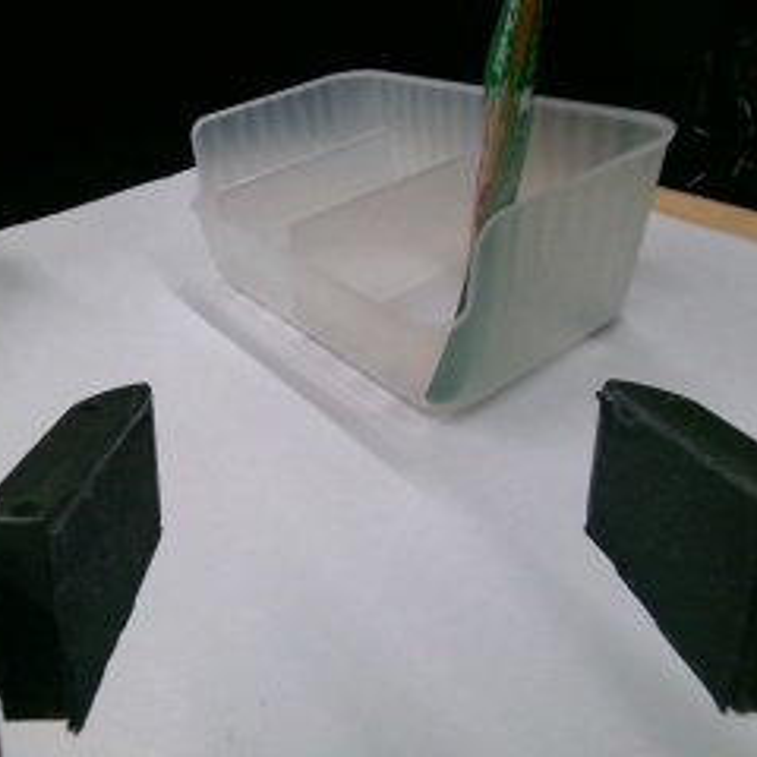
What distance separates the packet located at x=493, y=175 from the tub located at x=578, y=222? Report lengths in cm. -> 4.9 cm
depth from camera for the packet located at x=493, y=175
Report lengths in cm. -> 24.0 cm
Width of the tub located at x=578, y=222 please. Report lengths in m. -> 0.235 m
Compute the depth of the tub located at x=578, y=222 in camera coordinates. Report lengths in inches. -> 10.5 in
